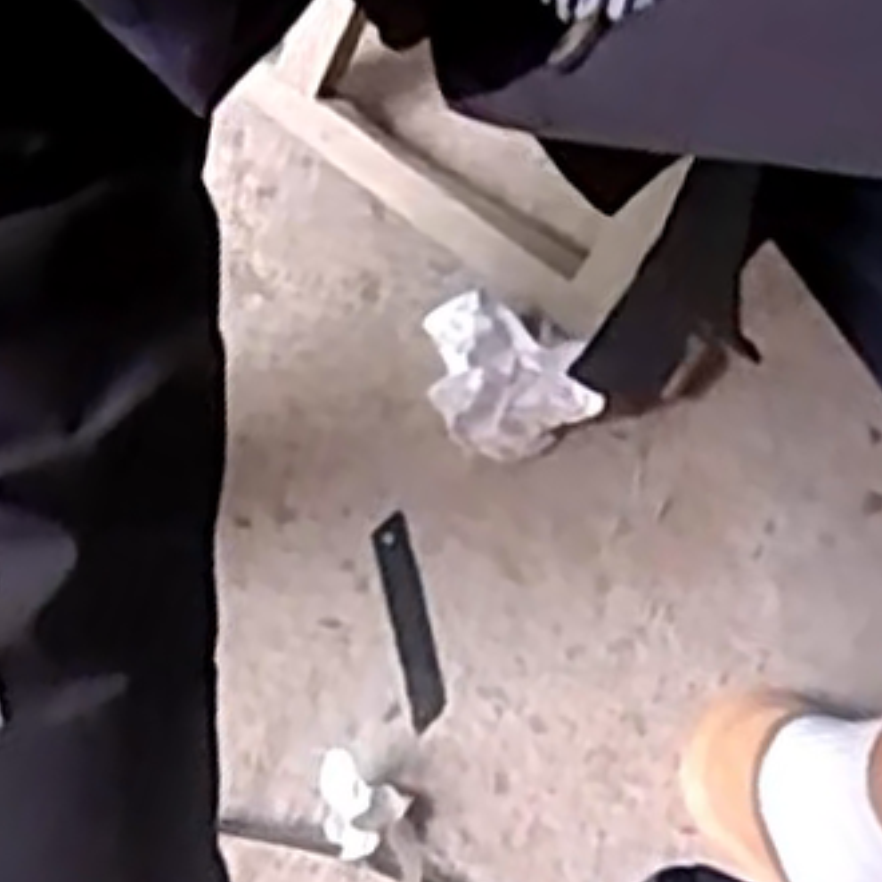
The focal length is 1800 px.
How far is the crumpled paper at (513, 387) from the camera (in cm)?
82.3
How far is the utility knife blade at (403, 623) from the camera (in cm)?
81.8
